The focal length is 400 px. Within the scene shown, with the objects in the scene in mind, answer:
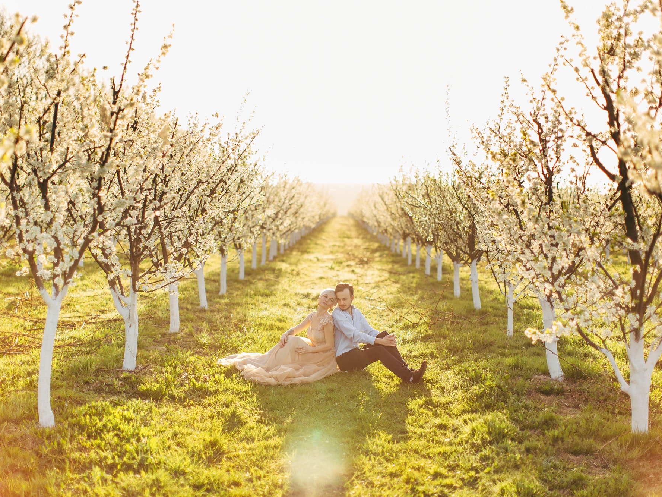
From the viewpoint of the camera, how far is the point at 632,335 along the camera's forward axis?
450 centimetres

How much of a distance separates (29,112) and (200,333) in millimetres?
5732

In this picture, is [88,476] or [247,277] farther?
[247,277]

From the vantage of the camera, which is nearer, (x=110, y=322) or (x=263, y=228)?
(x=110, y=322)

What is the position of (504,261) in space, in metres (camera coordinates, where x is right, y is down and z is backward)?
(3.11, 0.23, -7.12)

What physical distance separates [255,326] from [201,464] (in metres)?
5.54

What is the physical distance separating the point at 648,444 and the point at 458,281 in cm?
903

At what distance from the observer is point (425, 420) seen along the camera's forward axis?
5652mm

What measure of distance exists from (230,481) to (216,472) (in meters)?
0.18

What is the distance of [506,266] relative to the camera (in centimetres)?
696

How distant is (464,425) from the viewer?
5439 mm

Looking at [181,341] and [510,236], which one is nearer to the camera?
[510,236]

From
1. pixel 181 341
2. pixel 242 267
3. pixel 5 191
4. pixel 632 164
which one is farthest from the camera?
pixel 242 267

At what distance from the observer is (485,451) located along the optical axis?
475cm

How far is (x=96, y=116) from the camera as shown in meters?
4.92

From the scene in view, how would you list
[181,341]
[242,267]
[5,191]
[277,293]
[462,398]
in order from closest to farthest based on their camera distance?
[5,191] → [462,398] → [181,341] → [277,293] → [242,267]

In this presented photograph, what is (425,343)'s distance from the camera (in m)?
8.91

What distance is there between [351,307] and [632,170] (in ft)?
16.1

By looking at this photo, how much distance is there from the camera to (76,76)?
4732 millimetres

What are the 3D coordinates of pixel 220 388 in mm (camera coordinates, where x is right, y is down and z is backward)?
(-1769, 2251, -6496)

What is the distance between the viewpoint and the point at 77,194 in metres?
4.71

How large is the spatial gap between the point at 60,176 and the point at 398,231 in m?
18.4

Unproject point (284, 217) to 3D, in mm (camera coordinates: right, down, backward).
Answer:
(-2367, -1592, -20743)
